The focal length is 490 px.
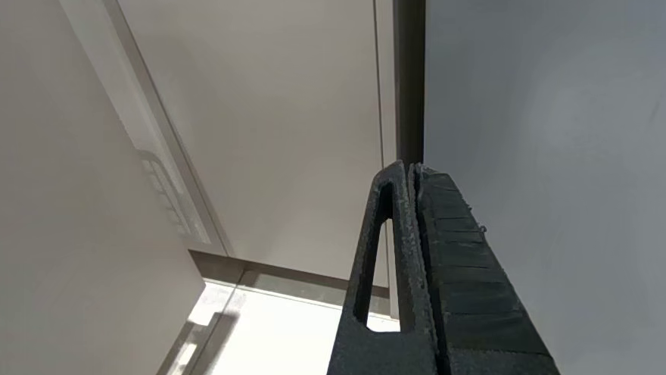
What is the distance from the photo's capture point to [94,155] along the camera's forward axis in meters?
0.606

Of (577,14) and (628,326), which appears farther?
(628,326)

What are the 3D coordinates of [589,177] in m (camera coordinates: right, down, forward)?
(0.243, -0.009, 0.440)

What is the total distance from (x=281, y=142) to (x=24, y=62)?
11.47 inches

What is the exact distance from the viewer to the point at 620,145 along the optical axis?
405 millimetres

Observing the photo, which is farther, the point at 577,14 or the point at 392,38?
the point at 392,38

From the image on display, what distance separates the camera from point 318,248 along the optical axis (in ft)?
2.713

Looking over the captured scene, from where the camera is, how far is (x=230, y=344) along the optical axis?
925 mm

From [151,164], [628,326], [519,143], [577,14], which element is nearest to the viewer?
[577,14]

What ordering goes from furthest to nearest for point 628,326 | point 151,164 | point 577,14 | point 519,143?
1. point 151,164
2. point 628,326
3. point 519,143
4. point 577,14

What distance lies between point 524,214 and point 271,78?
0.329 m

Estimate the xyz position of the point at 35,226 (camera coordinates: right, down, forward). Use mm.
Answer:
(-321, 43, 552)

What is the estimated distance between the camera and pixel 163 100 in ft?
2.225

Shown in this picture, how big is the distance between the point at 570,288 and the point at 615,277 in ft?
0.182

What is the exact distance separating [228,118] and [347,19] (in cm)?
23.8

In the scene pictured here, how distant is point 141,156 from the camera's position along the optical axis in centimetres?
78.7

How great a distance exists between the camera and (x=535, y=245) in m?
0.530

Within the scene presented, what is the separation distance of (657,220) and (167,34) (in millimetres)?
573

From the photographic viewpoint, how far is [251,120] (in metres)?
0.653

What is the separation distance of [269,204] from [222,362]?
1.102 feet

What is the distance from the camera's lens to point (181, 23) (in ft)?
1.889

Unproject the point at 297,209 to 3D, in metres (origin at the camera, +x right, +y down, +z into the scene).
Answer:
(-0.053, 0.035, 0.765)
